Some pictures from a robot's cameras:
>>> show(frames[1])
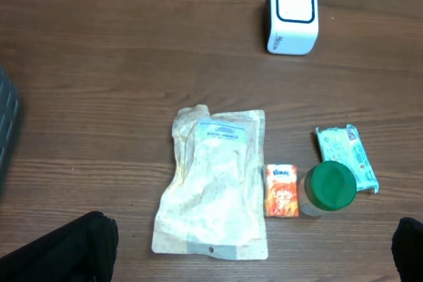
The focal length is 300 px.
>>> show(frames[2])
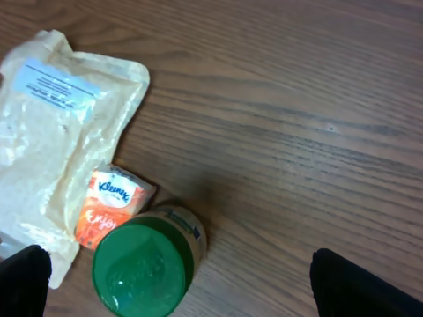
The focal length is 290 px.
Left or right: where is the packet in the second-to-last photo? Right
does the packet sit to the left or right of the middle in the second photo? Left
